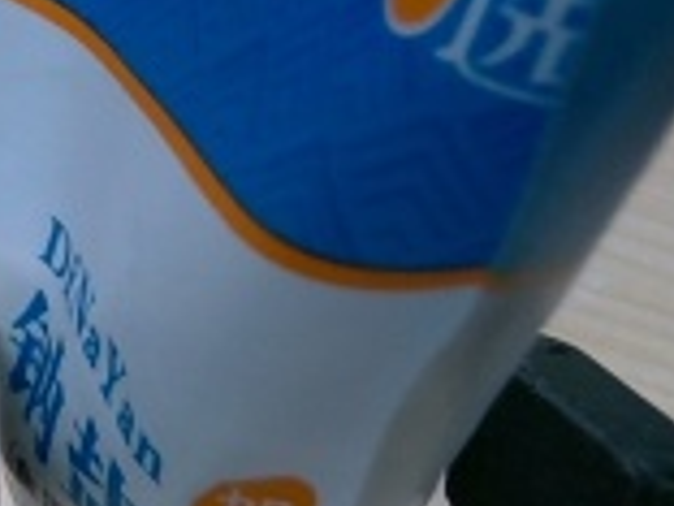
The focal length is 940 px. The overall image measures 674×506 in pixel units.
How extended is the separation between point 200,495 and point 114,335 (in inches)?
0.72

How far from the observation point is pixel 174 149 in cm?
6.8

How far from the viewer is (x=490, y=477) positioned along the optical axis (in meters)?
0.096

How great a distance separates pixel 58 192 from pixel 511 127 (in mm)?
34

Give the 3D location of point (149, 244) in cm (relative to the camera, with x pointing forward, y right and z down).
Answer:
(6.8, -1.4, -0.1)

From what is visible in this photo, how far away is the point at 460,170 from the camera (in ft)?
0.176

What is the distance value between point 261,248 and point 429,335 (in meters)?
0.013

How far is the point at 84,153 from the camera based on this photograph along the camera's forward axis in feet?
0.213

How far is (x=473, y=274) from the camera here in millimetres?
58

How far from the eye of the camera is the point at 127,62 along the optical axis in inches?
2.80

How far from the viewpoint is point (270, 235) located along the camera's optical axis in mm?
61

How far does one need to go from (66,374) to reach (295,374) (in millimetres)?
18

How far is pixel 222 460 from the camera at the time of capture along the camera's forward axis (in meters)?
0.071

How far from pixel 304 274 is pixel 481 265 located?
0.035 feet

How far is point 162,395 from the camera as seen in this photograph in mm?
72

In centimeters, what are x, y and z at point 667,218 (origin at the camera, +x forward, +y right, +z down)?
(29.1, 9.1, -0.9)

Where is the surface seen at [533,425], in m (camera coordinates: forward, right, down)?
(0.090, 0.017, 0.016)

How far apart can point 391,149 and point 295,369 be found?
0.72 inches
